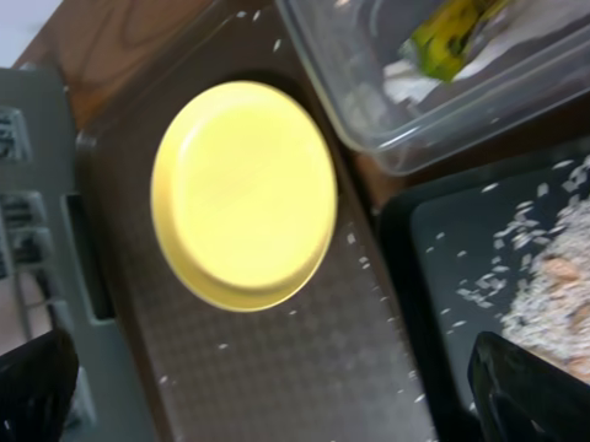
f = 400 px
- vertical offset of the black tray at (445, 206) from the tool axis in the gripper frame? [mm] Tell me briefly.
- It's 28 mm down.
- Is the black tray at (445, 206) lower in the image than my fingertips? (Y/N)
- N.
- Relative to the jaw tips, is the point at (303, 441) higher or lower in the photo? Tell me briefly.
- In the photo, the point at (303, 441) appears lower than the jaw tips.
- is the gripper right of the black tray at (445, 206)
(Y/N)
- N
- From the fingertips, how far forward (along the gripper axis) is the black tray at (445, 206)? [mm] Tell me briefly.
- 165 mm in the pointing direction.
